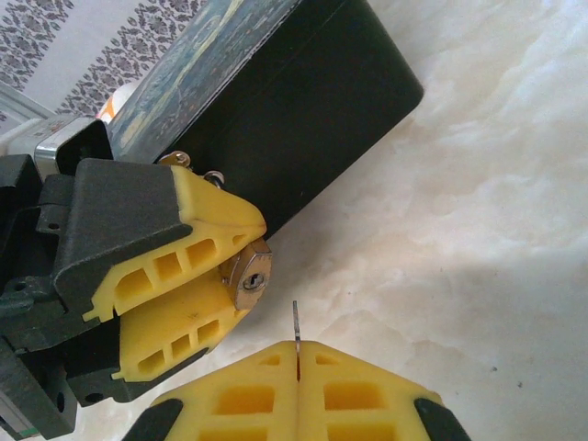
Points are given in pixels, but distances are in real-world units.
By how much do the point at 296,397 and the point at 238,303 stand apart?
0.08 metres

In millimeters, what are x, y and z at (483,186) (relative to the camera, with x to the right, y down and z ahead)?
(79, -16, 150)

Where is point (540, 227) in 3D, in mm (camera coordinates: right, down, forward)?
(88, 1, 128)

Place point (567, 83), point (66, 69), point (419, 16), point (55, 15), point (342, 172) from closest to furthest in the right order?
1. point (567, 83)
2. point (342, 172)
3. point (419, 16)
4. point (55, 15)
5. point (66, 69)

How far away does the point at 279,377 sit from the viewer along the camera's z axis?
0.07 metres

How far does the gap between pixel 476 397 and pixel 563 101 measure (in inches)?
4.72

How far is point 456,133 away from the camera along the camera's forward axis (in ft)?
0.56

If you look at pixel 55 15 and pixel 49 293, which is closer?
pixel 49 293

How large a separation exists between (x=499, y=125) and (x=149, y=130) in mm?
182

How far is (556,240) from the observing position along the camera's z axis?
0.12m

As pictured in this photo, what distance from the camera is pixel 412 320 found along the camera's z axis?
144 mm

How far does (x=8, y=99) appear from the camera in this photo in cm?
73.0

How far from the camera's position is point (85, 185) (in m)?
0.12

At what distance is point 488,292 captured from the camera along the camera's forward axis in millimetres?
130

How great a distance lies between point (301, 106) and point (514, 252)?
112 mm

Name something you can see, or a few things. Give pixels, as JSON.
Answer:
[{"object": "key", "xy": [296, 322]}]

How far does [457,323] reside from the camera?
5.19 inches

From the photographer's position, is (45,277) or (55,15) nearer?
(45,277)
